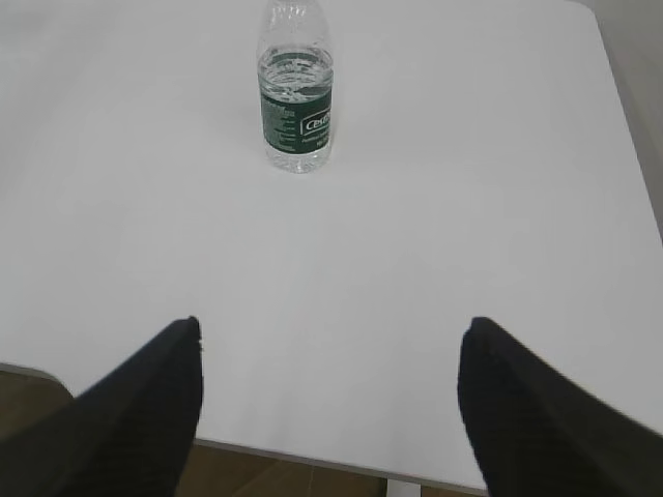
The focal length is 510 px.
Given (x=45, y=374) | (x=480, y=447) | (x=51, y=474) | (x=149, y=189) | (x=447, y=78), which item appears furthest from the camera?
(x=447, y=78)

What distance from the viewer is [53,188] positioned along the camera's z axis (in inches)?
17.10

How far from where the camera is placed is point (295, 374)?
34.4 cm

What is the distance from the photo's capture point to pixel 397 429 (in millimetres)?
325

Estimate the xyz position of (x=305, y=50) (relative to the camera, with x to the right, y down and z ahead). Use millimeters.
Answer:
(-22, -134, 380)

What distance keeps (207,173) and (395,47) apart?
27.5cm

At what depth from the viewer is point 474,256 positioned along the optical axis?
1.345 feet

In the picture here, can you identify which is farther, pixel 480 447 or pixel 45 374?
pixel 45 374

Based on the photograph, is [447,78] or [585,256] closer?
[585,256]

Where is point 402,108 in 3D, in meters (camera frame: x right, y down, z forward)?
(0.070, -0.125, 0.521)

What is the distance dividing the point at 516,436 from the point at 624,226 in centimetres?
40.8

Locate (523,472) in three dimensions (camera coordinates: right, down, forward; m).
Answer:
(0.032, 0.041, 0.087)

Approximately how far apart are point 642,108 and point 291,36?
61.9 cm

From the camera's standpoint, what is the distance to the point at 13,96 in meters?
0.503

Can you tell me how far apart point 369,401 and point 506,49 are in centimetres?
44.7

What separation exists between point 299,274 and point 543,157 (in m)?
0.263

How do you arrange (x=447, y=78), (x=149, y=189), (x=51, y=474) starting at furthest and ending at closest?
(x=447, y=78) > (x=149, y=189) > (x=51, y=474)

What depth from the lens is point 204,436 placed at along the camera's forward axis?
31.7 cm

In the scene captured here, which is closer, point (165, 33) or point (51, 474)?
point (51, 474)

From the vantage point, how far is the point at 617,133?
50.8 centimetres

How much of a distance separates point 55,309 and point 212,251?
11.6 cm

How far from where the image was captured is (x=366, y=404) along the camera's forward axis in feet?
1.094

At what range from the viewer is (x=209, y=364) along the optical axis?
34.5 centimetres
